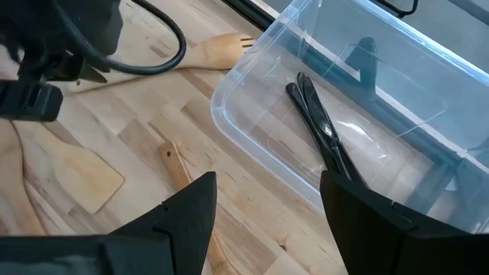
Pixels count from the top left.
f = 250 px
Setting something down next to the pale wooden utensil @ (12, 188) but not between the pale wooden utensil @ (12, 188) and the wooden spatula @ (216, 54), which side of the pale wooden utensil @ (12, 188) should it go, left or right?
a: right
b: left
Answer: b
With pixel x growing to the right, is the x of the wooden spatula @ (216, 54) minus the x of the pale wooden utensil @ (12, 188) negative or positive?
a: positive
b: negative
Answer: a
